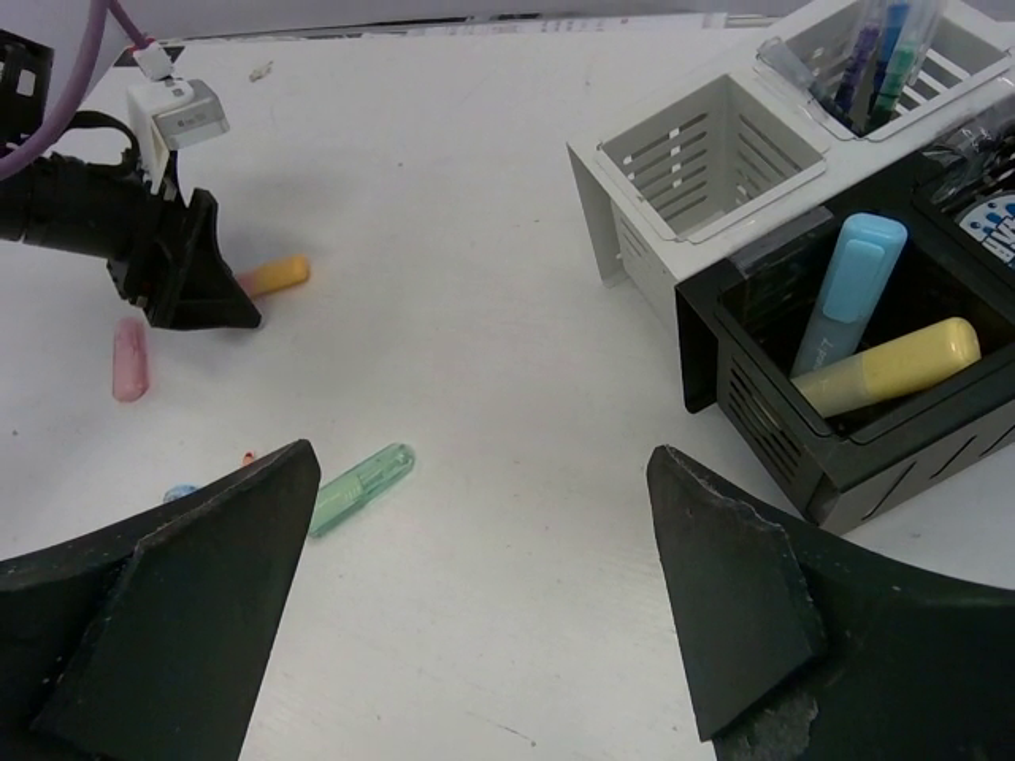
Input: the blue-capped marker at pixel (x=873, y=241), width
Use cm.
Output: 2 cm
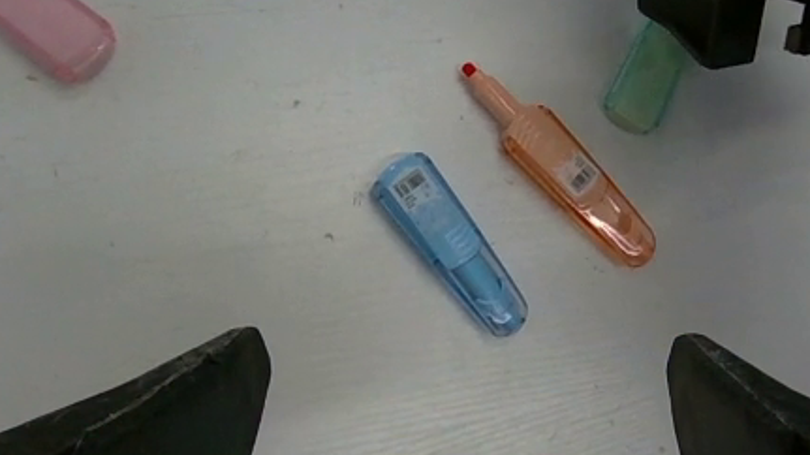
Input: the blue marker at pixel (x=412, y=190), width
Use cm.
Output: 2 cm
